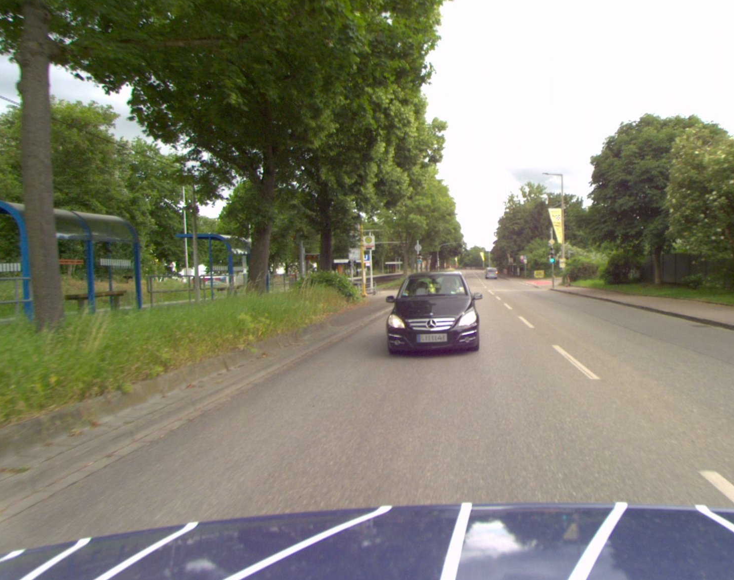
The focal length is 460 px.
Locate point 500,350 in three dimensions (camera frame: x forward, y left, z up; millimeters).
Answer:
(9314, -2869, -1278)

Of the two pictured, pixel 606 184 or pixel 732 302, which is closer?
pixel 732 302

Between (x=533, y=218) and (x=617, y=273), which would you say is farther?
(x=533, y=218)

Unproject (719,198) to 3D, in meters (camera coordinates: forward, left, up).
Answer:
(13.92, -12.56, 3.25)

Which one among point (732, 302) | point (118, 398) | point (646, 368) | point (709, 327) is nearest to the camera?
point (118, 398)

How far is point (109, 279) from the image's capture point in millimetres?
13670

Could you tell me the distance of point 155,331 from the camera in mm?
7216

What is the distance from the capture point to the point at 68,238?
28.0 metres

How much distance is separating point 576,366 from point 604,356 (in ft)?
4.08

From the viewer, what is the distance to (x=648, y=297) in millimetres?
20504

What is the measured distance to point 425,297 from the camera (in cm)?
1052

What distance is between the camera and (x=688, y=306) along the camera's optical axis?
49.2 feet

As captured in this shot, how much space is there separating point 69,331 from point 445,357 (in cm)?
563

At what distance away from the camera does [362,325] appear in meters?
14.6

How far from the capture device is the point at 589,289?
29149 mm

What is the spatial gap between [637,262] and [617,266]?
163 cm

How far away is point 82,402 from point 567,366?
21.3 feet

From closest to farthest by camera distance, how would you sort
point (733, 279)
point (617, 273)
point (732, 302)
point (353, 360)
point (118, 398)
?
1. point (118, 398)
2. point (353, 360)
3. point (732, 302)
4. point (733, 279)
5. point (617, 273)

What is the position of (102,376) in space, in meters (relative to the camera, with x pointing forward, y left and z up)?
(5.69, 2.70, -0.91)

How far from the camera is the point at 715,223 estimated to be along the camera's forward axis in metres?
14.8

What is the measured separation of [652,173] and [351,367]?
19404 millimetres

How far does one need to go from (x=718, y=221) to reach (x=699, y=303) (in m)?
3.25

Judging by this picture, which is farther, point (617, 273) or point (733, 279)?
point (617, 273)
